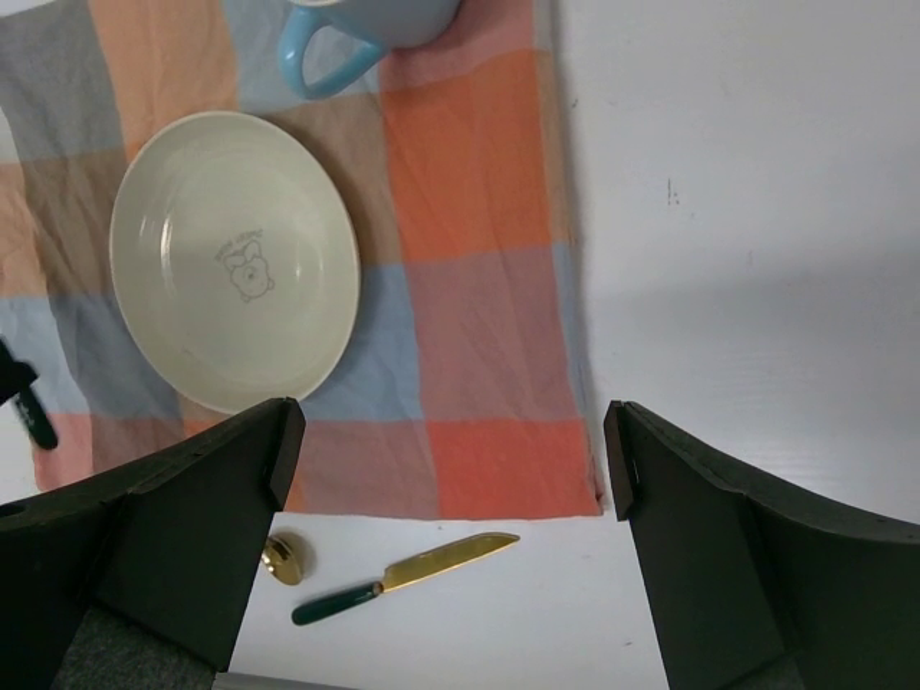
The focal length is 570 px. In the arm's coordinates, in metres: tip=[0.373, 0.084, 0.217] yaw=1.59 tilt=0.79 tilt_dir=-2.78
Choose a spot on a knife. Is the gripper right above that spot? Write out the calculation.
Knife: at (449, 557)
Spot straight below the gripper: (568, 331)
Offset right in the picture ~ -0.079 m
Offset up in the picture ~ -0.162 m
Picture right, in the arm's axes = (cos(yaw), sin(yaw)) = (cos(1.59), sin(1.59)) = (-0.019, 1.000)
Picture up, in the arm's axes = (-sin(yaw), cos(yaw)) = (-1.000, -0.019)
Move = offset right * picture right + offset up * picture up = -0.079 * (-0.019, 1.000) + (-0.162) * (-1.000, -0.019) = (0.164, -0.076) m
New position = tip + move = (0.373, 0.084) + (0.164, -0.076) = (0.537, 0.008) m
Length of the move = sqrt(0.164**2 + (-0.076)**2) = 0.181 m
Lined up (within 0.02 m)? 0.181 >= 0.02, so no
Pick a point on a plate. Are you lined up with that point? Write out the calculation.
Plate: at (235, 250)
Spot straight below the gripper: (568, 331)
Offset right in the picture ~ -0.232 m
Offset up in the picture ~ 0.045 m
Picture right, in the arm's axes = (cos(yaw), sin(yaw)) = (cos(1.59), sin(1.59)) = (-0.019, 1.000)
Picture up, in the arm's axes = (-sin(yaw), cos(yaw)) = (-1.000, -0.019)
Move = offset right * picture right + offset up * picture up = -0.232 * (-0.019, 1.000) + 0.045 * (-1.000, -0.019) = (-0.041, -0.233) m
New position = tip + move = (0.373, 0.084) + (-0.041, -0.233) = (0.332, -0.149) m
Length of the move = sqrt((-0.041)**2 + (-0.233)**2) = 0.237 m
Lined up (within 0.02 m)? 0.237 >= 0.02, so no
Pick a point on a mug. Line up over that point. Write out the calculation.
Mug: at (384, 25)
Spot straight below the gripper: (568, 331)
Offset right in the picture ~ -0.085 m
Offset up in the picture ~ 0.154 m
Picture right, in the arm's axes = (cos(yaw), sin(yaw)) = (cos(1.59), sin(1.59)) = (-0.019, 1.000)
Picture up, in the arm's axes = (-sin(yaw), cos(yaw)) = (-1.000, -0.019)
Move = offset right * picture right + offset up * picture up = -0.085 * (-0.019, 1.000) + 0.154 * (-1.000, -0.019) = (-0.152, -0.088) m
New position = tip + move = (0.373, 0.084) + (-0.152, -0.088) = (0.221, -0.004) m
Length of the move = sqrt((-0.152)**2 + (-0.088)**2) = 0.176 m
Lined up before moving (within 0.02 m)? 0.176 >= 0.02, so no
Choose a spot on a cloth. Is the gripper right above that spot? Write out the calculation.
Cloth: at (449, 413)
Spot straight below the gripper: (568, 331)
Offset right in the picture ~ -0.076 m
Offset up in the picture ~ -0.058 m
Picture right, in the arm's axes = (cos(yaw), sin(yaw)) = (cos(1.59), sin(1.59)) = (-0.019, 1.000)
Picture up, in the arm's axes = (-sin(yaw), cos(yaw)) = (-1.000, -0.019)
Move = offset right * picture right + offset up * picture up = -0.076 * (-0.019, 1.000) + (-0.058) * (-1.000, -0.019) = (0.059, -0.075) m
New position = tip + move = (0.373, 0.084) + (0.059, -0.075) = (0.432, 0.009) m
Length of the move = sqrt(0.059**2 + (-0.075)**2) = 0.095 m
Lined up (within 0.02 m)? 0.095 >= 0.02, so no
